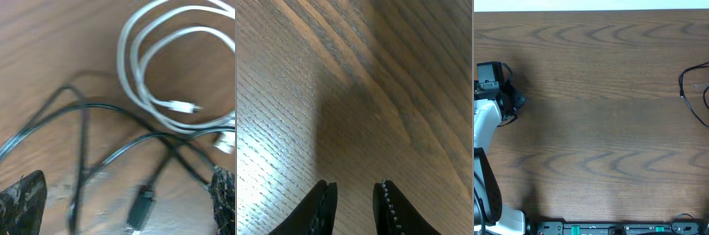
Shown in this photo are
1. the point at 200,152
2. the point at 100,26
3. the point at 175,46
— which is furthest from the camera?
the point at 100,26

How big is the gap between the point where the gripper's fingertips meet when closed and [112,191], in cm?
9.9

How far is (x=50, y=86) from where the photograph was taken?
0.718ft

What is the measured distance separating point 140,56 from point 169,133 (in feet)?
0.257

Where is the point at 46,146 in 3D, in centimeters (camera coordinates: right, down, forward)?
(-7.0, 2.8, 20.9)

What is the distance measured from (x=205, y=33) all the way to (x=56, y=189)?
0.661ft

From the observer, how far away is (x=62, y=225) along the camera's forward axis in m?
0.194

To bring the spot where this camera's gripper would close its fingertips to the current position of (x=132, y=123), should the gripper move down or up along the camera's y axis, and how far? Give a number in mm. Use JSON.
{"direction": "up", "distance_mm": 29}

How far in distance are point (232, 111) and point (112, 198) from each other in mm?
128

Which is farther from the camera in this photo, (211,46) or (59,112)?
(59,112)

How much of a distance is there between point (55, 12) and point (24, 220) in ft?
0.718

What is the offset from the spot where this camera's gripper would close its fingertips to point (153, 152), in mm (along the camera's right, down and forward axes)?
(28, -4, 91)

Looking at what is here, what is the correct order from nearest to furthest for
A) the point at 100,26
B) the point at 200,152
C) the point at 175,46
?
the point at 200,152
the point at 175,46
the point at 100,26

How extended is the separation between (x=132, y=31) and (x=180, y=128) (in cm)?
10.6

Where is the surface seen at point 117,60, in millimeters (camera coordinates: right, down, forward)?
(1, -56, 207)

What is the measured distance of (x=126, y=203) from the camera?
185mm

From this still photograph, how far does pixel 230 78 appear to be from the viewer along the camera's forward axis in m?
0.182

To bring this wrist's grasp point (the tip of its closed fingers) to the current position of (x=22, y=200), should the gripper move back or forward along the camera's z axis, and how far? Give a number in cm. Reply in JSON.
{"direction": "back", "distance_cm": 1.8}

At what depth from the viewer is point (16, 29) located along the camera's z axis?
23.9 centimetres

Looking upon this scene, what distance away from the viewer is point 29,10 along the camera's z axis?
0.785ft

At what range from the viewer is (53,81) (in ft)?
0.718

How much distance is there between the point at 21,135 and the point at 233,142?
0.197 m

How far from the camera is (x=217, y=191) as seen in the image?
81mm

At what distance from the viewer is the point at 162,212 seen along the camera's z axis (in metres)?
0.177

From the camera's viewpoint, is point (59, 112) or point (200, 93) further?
point (59, 112)

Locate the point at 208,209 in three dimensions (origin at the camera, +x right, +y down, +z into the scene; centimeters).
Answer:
(3.8, 3.9, 8.7)
